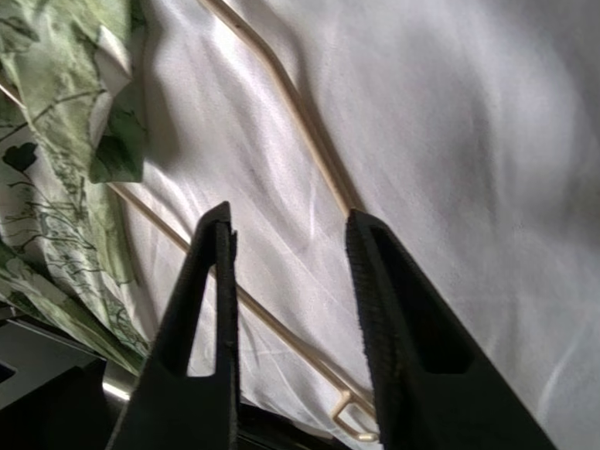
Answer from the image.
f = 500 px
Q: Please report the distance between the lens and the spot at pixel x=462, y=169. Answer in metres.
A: Approximately 0.125 metres
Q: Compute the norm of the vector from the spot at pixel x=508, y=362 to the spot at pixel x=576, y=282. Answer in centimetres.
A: Approximately 3.6 centimetres
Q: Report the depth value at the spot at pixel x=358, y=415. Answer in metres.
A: Approximately 0.213 metres
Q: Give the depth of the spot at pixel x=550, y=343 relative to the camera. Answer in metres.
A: Approximately 0.143 metres
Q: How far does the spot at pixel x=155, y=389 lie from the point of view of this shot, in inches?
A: Approximately 3.0 inches
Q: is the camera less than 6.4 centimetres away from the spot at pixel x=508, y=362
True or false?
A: False
